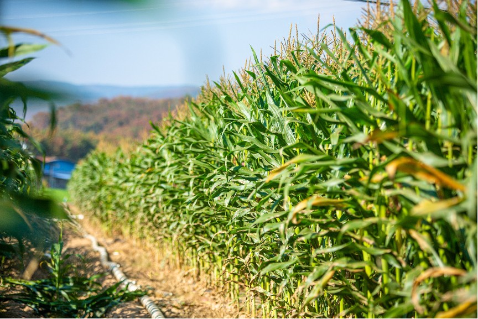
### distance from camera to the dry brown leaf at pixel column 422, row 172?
234.3 cm

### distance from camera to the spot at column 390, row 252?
260.3 cm

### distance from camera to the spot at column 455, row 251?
249.1 cm

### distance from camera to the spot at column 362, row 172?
269.1 cm

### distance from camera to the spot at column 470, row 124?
243.4 cm

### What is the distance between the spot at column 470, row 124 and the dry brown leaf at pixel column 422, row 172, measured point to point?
43.0 cm

